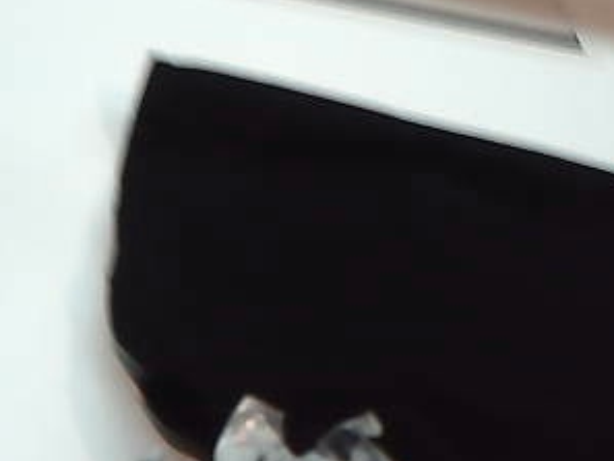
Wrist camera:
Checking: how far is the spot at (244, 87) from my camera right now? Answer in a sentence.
The spot at (244, 87) sits about 48.7 cm away.
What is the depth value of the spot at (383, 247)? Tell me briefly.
Roughly 46.3 cm from the viewpoint.
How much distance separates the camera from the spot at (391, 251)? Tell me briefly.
Looks like 46.4 cm.
